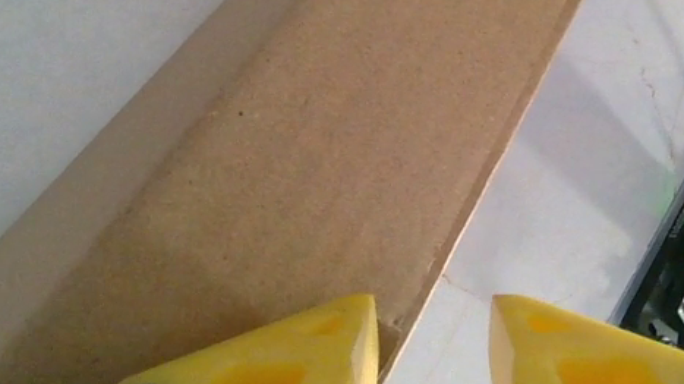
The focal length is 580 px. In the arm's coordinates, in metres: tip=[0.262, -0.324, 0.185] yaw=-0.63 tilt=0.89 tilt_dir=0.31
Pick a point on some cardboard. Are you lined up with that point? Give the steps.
Cardboard: pixel (306, 157)
Where the gripper would land if lowered vertically: (400, 318)
Error right in the picture ≈ -0.019 m
Error up in the picture ≈ 0.027 m
Picture right, in the arm's axes = (cos(yaw), sin(yaw)) = (cos(-0.63), sin(-0.63)) = (0.808, -0.589)
Picture up, in the arm's axes = (-sin(yaw), cos(yaw)) = (0.589, 0.808)
Move = error right × picture right + error up × picture up = -0.019 × (0.808, -0.589) + 0.027 × (0.589, 0.808) = (0.001, 0.033) m
Goal = tip + move = (0.262, -0.324) + (0.001, 0.033) = (0.263, -0.291) m
Length of the move = √(0.001² + 0.033²) = 0.033 m
Lined up (within 0.02 m)? 0.033 ≥ 0.02, so no
